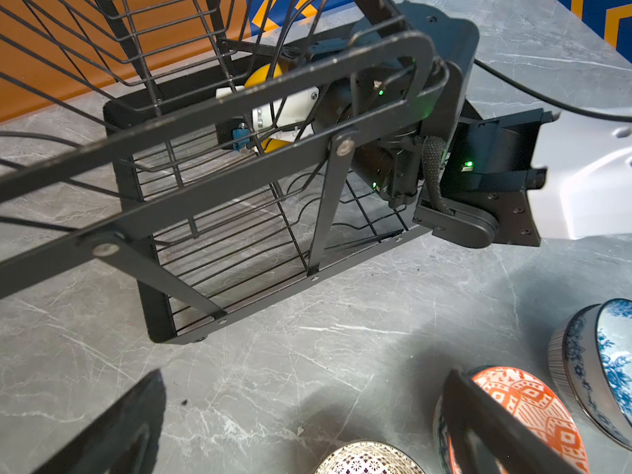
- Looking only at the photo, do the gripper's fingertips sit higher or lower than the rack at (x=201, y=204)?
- Lower
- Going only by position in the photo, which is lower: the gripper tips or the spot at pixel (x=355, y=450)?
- The spot at pixel (x=355, y=450)
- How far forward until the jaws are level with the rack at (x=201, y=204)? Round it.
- 4 cm
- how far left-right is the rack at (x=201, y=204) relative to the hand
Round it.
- Left: 4 cm
